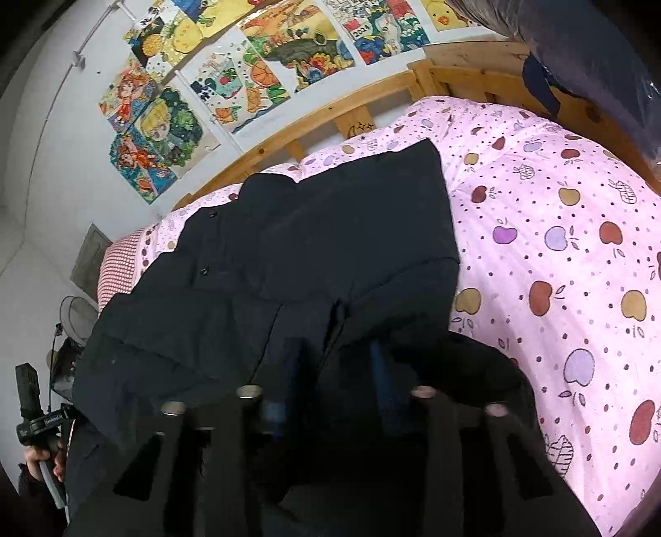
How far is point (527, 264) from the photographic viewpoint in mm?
109

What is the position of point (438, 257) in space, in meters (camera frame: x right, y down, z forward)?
(0.062, -0.012, 0.142)

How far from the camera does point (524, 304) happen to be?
10.1 cm

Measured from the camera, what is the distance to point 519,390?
3.02 inches

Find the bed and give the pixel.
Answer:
(558, 248)

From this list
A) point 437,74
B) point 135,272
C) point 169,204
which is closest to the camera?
point 135,272

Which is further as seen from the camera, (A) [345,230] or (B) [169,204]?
(B) [169,204]

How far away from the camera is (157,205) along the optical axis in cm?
94.2

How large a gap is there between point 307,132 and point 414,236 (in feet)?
2.445

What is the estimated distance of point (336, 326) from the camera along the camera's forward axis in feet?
0.462

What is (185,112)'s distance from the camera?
2.198ft

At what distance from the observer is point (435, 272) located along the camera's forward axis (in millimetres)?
138

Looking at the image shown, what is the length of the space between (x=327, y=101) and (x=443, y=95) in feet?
1.231

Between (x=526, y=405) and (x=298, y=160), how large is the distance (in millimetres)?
894

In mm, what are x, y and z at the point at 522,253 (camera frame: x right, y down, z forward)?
(107, -14, 115)

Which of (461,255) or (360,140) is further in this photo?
(360,140)

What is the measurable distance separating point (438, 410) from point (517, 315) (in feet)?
0.247

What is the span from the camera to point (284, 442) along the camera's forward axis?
59 mm
